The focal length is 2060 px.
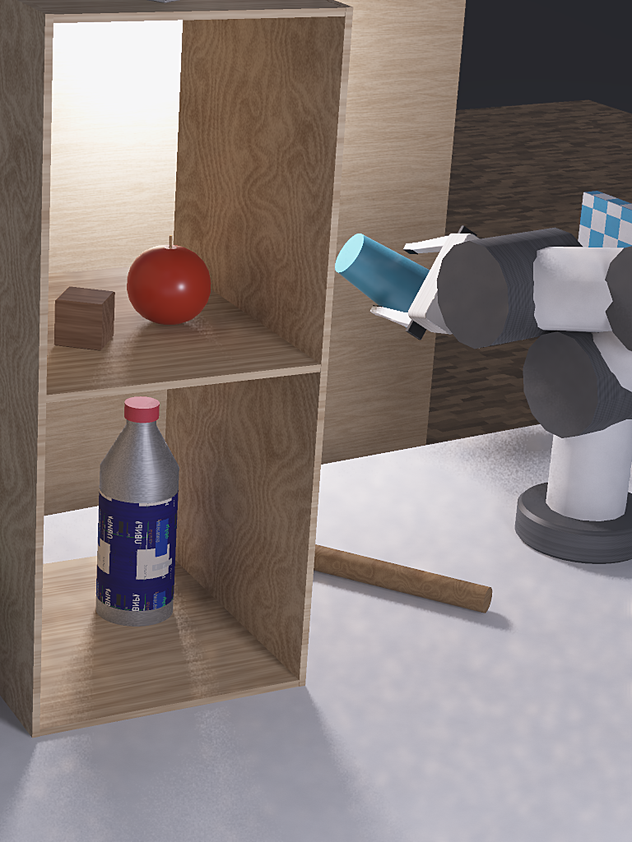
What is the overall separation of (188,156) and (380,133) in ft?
2.230

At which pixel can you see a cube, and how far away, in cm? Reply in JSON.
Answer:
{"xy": [84, 318], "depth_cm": 162.0}

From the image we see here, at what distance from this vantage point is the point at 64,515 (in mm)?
2037

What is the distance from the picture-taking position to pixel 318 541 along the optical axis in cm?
201.7

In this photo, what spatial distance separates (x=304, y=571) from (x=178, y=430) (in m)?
0.257

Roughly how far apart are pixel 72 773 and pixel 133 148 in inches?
35.50

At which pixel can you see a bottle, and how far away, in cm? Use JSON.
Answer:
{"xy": [137, 521], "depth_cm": 177.0}

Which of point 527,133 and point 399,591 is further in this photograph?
point 527,133

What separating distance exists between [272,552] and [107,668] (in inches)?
6.68

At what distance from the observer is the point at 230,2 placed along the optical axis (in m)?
1.524

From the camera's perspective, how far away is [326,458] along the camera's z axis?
2.577m

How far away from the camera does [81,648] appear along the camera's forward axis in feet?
5.775

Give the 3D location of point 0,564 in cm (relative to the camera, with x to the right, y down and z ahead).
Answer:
(-25.3, 11.5, 164.8)

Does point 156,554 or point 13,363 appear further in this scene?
point 156,554

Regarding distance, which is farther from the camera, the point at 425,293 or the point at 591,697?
the point at 425,293

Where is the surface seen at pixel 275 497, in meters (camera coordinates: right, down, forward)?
(-0.034, 0.064, 1.733)

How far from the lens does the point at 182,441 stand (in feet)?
6.215

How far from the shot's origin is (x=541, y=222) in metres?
6.171

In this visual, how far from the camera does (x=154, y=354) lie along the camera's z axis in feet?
5.341
